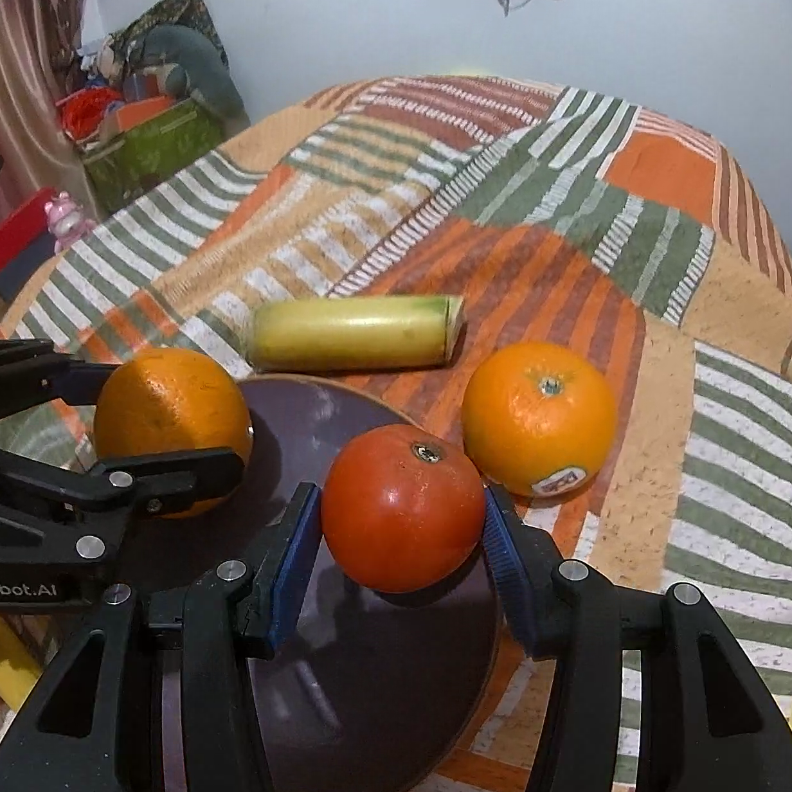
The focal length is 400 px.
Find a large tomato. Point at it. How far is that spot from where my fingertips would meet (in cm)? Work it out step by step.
Where the fingertips would meet: pixel (401, 508), depth ~ 12.9 cm
Large tomato: pixel (404, 499), depth ~ 9.6 cm
Ahead = object depth - fingertip depth = 9.6 - 12.9 = -3.3 cm
Right of the fingertips ~ 0.0 cm
Down from the fingertips ~ -1.2 cm
Distance = sqrt(ahead**2 + right**2 + down**2) = sqrt((-3.3)**2 + 0.0**2 + (-1.2)**2) = 3.5 cm
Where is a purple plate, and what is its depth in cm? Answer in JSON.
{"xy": [375, 684], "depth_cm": 11.0}
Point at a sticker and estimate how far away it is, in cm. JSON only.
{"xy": [568, 478], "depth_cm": 13.0}
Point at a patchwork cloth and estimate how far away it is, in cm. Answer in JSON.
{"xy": [589, 223], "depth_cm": 23.8}
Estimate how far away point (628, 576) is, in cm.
12.1
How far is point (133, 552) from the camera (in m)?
0.14
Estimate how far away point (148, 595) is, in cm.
6.6
